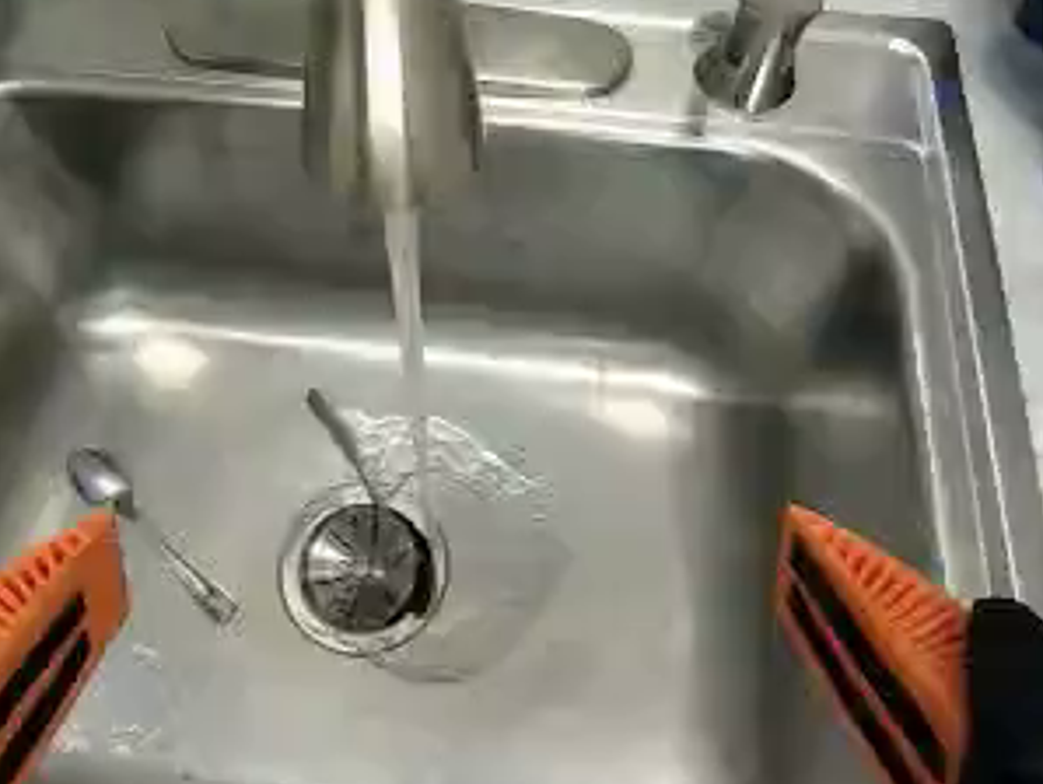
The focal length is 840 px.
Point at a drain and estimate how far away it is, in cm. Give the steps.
Location: (362, 568)
Edge pixels: (291, 540), (430, 615)
Size in the image = sqrt((430 - 291)^2 + (615 - 540)^2) = 158 px
Actual size ≈ 10.8 cm
Distance = focal length * actual size / size in the image = 840 * 10.8 / 158 = 57.4 cm
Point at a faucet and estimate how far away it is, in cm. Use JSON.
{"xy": [393, 120], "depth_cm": 22.4}
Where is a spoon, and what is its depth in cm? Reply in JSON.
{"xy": [99, 481], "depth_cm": 58.0}
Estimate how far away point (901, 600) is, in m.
0.14
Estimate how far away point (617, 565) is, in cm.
57.1
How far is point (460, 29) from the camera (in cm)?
22.7
